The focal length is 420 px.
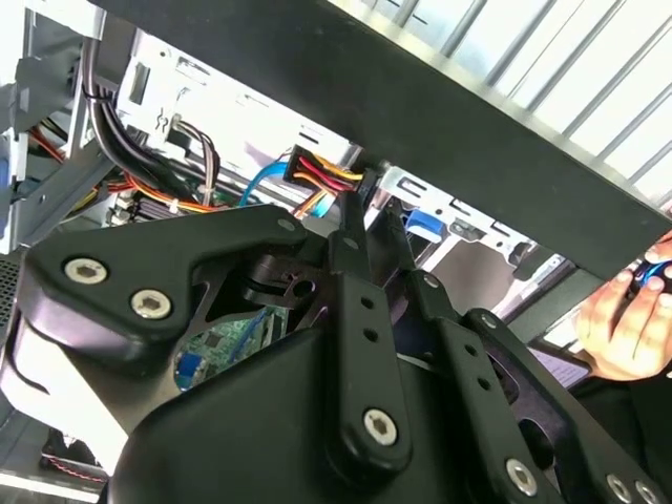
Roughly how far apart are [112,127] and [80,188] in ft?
0.273

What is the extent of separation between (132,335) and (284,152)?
11.38 inches

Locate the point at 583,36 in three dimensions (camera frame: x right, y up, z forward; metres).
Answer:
(0.168, 0.145, 0.278)

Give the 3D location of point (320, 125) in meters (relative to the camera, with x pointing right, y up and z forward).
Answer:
(-0.005, 0.044, 0.148)

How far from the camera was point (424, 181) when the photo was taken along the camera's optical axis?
0.160m

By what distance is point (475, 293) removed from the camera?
0.832 feet

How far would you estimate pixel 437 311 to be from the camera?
0.378ft

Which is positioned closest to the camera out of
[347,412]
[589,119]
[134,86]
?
[347,412]

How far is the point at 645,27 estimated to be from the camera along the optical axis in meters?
0.274

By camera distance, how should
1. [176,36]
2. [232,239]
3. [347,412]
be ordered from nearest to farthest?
[347,412] → [232,239] → [176,36]

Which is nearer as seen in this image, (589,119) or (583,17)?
(583,17)

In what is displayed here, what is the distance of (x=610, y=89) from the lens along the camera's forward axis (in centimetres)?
29.9

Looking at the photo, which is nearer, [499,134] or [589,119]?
[499,134]

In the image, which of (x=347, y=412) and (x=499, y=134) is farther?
(x=499, y=134)

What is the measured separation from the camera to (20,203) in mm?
190

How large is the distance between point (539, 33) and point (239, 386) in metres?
0.310

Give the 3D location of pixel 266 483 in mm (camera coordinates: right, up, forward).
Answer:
(-9, -32, 56)

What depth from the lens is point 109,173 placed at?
0.314 metres

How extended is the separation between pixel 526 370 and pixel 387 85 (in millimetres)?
97

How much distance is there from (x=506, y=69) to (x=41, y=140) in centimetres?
32.4

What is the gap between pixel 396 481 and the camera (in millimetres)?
65

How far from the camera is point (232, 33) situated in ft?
0.429

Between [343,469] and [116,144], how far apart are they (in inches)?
7.91
